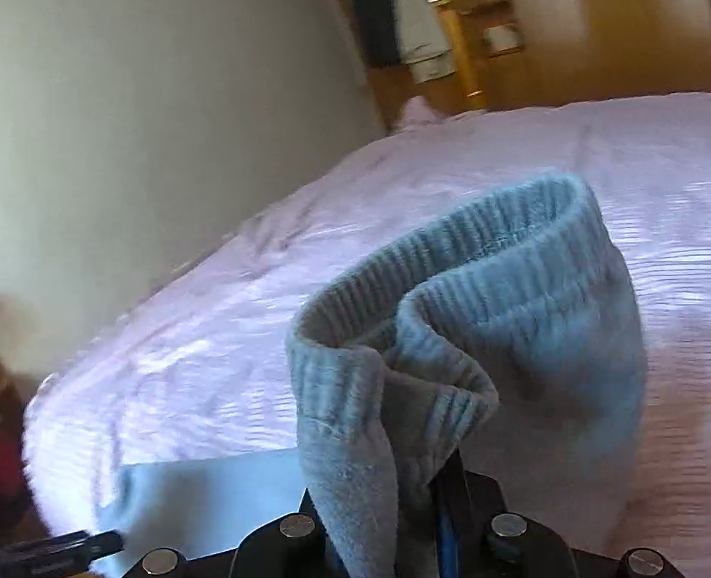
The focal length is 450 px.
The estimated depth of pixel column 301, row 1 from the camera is 10 ft.
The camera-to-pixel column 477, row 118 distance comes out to 5 ft.
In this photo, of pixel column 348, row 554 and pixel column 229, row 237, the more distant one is pixel column 229, row 237.
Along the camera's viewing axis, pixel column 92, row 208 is 6 ft out.
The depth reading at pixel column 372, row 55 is 10 ft.
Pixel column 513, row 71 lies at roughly 9 ft from the camera.
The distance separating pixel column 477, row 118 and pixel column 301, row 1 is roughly 7 ft.
